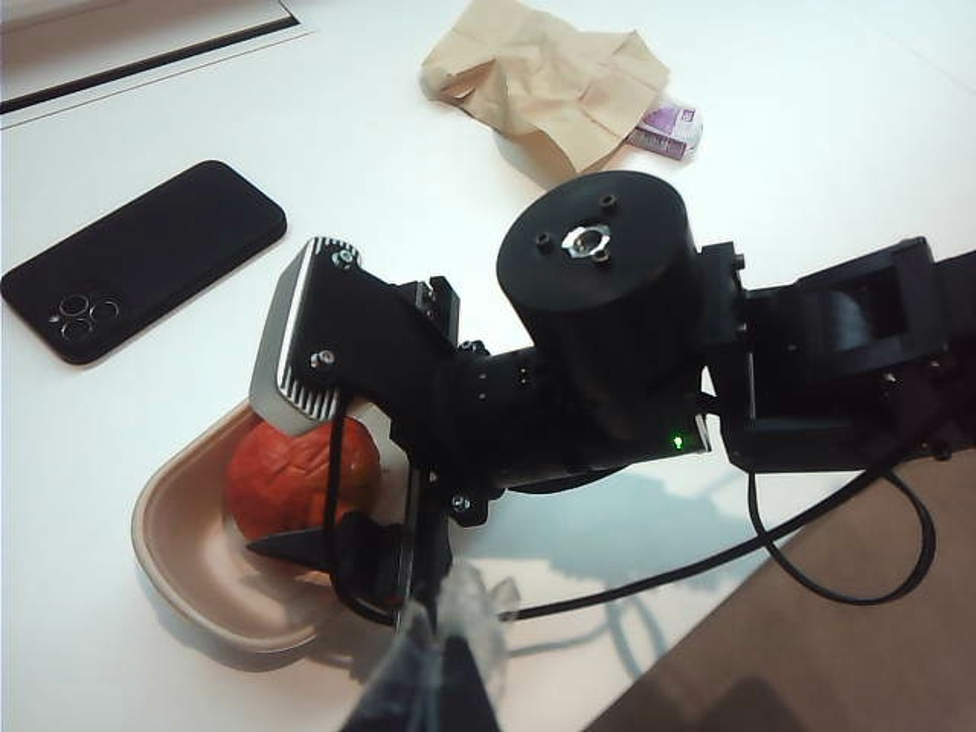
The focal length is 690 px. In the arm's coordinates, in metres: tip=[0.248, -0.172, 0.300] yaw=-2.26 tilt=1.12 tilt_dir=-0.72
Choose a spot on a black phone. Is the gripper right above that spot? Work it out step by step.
Black phone: at (119, 273)
Spot straight below the gripper: below the picture
Error right in the picture ≈ -0.214 m
Error up in the picture ≈ 0.268 m
Picture right, in the arm's axes = (cos(yaw), sin(yaw)) = (cos(-2.26), sin(-2.26)) = (-0.636, -0.772)
Picture up, in the arm's axes = (-sin(yaw), cos(yaw)) = (0.772, -0.636)
Move = error right * picture right + error up * picture up = -0.214 * (-0.636, -0.772) + 0.268 * (0.772, -0.636) = (0.343, -0.005) m
Goal = tip + move = (0.248, -0.172) + (0.343, -0.005) = (0.591, -0.177) m
Distance to move = sqrt(0.343^2 + (-0.005)^2) = 0.343 m
Lined up (within 0.02 m)? 0.343 >= 0.02, so no
